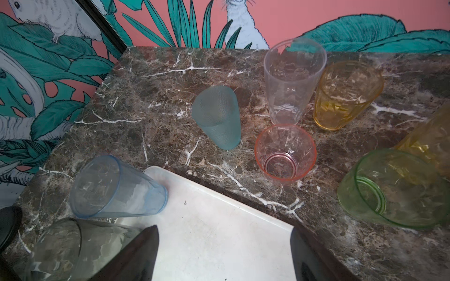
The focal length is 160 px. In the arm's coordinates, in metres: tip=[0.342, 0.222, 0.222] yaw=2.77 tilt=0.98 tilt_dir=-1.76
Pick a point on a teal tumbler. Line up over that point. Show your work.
Teal tumbler: at (214, 106)
Going straight down, the gripper lands at: (252, 235)
Error right in the picture ≈ -0.035 m
Error up in the picture ≈ 0.175 m
Picture right, in the arm's axes = (cos(yaw), sin(yaw)) = (cos(2.77), sin(2.77)) = (-0.932, 0.363)
Picture up, in the arm's axes = (-sin(yaw), cos(yaw)) = (-0.363, -0.932)
Move = error right × picture right + error up × picture up = -0.035 × (-0.932, 0.363) + 0.175 × (-0.363, -0.932) = (-0.031, -0.176) m
Target = tip + move = (0.342, 0.222) + (-0.031, -0.176) = (0.311, 0.046) m
Length of the move = √((-0.031)² + (-0.176)²) = 0.179 m
Lined up before moving (within 0.02 m)? 0.179 ≥ 0.02, so no
